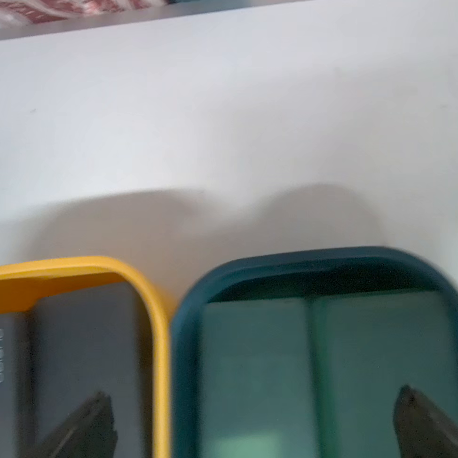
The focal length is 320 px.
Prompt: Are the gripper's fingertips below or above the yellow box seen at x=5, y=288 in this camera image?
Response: Below

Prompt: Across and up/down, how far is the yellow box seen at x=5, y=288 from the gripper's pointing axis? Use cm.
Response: Left: 16.4 centimeters, down: 4.0 centimeters

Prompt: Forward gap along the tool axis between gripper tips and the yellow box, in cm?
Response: About 10.6 centimeters

